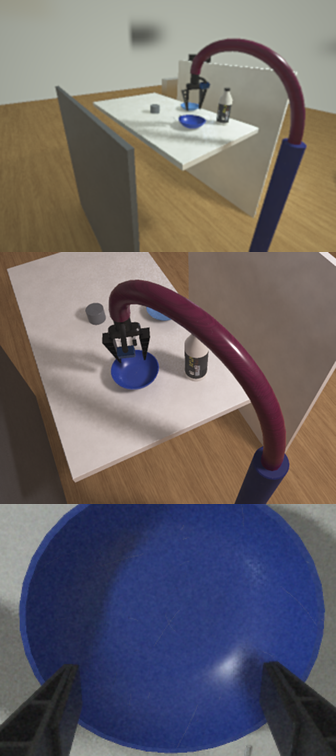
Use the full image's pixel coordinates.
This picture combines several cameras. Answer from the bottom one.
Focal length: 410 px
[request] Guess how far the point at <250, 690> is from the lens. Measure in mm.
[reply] around 231 millimetres
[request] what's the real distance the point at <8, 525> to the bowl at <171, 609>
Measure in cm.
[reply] around 9.9 centimetres
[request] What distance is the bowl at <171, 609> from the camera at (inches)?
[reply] around 9.1 inches
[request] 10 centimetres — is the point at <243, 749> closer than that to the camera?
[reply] no
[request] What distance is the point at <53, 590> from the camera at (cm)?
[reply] around 20.7 centimetres
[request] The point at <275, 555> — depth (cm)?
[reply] around 20.0 centimetres
